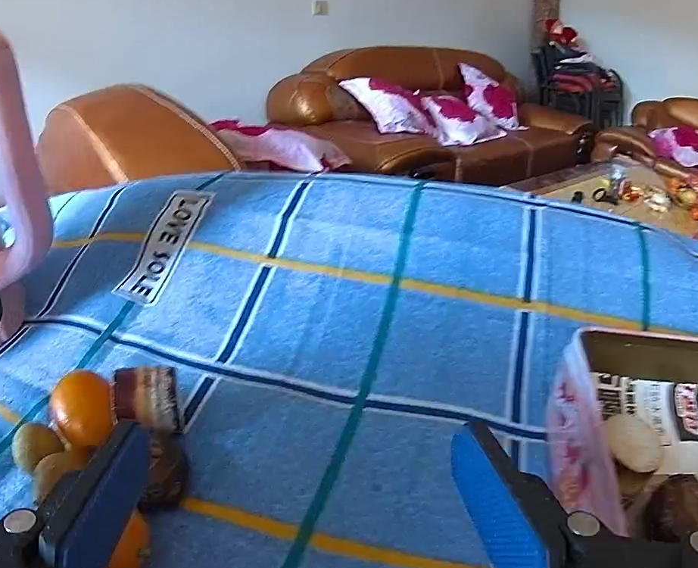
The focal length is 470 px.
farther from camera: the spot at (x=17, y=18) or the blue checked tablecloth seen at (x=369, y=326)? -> The spot at (x=17, y=18)
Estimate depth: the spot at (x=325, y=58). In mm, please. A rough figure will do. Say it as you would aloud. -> Two thousand four hundred thirty millimetres
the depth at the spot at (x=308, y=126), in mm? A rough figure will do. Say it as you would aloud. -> Two thousand one hundred eighty-six millimetres
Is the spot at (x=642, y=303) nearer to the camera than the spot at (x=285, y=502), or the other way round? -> The spot at (x=285, y=502)
